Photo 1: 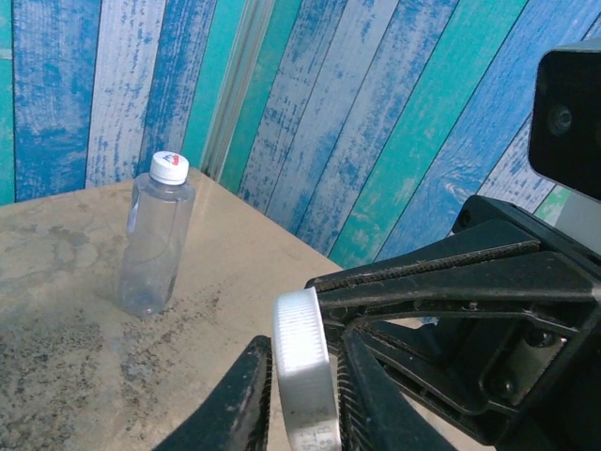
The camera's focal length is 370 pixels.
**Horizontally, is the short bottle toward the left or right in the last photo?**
left

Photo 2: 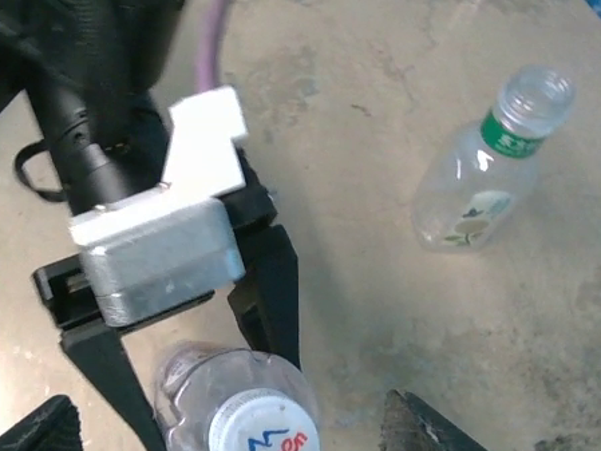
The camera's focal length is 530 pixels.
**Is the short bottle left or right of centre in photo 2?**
right

